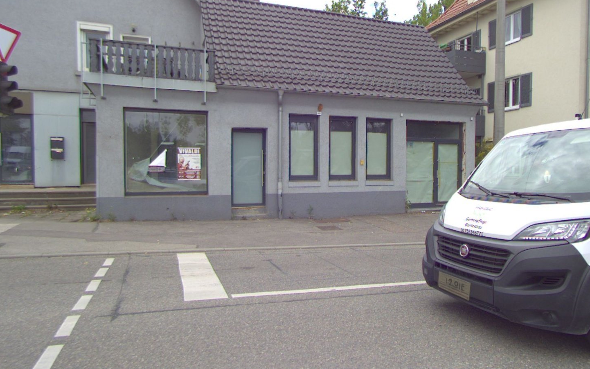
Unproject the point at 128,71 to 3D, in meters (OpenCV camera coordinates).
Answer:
(-4.09, -2.67, 9.91)

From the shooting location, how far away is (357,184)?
12439 mm

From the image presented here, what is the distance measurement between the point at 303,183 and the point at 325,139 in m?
1.44

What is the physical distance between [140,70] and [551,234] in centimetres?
960

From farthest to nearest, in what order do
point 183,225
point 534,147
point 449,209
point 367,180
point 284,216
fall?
point 367,180
point 284,216
point 183,225
point 534,147
point 449,209

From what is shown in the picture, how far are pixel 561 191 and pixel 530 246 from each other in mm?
755

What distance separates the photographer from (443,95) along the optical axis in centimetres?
1300

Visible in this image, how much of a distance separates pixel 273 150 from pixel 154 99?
341 cm

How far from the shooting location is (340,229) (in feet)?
31.7

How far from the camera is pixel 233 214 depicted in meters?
11.2

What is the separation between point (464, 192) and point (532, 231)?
910 millimetres

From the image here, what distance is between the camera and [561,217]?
136 inches

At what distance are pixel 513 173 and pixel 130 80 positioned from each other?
8662 millimetres

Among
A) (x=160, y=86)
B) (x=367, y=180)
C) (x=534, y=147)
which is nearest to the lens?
(x=534, y=147)

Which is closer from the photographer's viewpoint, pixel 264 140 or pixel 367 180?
pixel 264 140

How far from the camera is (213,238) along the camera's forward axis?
8.09 metres

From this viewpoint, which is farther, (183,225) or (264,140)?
(264,140)

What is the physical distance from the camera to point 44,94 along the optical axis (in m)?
13.1

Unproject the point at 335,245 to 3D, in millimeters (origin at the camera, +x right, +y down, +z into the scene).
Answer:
(809, 1160, 8029)

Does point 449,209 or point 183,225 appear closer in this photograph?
point 449,209

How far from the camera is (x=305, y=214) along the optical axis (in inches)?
465

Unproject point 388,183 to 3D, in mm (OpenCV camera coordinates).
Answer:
(2995, -37, 12815)

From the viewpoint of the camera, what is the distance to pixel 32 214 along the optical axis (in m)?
9.90
